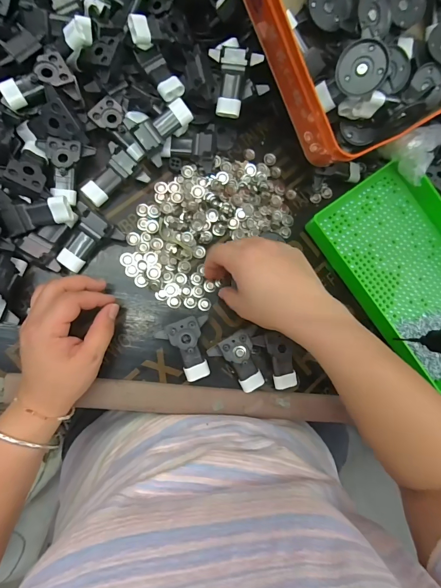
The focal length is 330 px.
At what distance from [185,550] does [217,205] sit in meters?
0.312

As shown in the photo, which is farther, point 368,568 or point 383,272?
point 383,272

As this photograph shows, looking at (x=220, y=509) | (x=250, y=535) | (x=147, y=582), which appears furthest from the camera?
(x=220, y=509)

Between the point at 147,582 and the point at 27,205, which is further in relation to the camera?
the point at 27,205

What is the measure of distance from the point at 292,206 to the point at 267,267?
0.503ft

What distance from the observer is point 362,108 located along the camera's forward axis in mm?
300

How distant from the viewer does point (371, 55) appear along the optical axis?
0.911ft

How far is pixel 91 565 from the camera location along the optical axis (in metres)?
0.205

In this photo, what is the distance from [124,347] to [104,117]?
245 mm

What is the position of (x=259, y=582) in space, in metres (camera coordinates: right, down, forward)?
(0.023, 0.171, 0.194)

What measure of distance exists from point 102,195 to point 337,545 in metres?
0.365

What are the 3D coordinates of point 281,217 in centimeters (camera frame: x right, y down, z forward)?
(7.3, -9.1, 39.1)

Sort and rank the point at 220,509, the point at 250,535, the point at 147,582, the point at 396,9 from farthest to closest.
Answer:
the point at 396,9 → the point at 220,509 → the point at 250,535 → the point at 147,582

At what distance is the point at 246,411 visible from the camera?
351 millimetres

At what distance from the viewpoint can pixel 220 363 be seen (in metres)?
0.362

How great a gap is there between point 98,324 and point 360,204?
0.326 metres

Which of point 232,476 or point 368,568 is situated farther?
point 232,476

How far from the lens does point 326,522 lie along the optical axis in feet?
0.767

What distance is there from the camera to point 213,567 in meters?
0.201

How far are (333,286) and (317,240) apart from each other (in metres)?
0.058

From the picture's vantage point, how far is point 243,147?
0.394 metres

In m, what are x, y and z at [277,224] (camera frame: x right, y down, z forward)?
(0.068, -0.082, 0.389)

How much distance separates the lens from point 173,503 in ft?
0.829
